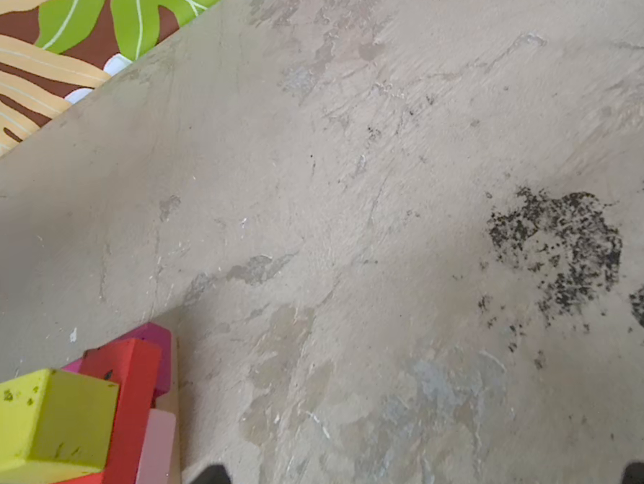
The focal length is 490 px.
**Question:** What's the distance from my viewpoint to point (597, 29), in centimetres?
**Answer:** 21.4 centimetres

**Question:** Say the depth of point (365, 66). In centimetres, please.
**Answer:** 29.2 centimetres

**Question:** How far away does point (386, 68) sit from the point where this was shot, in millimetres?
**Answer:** 281 millimetres

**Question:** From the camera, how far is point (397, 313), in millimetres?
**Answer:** 211 millimetres

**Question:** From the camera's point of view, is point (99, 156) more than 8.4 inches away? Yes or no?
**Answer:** yes

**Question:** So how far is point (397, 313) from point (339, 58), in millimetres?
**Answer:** 170 millimetres

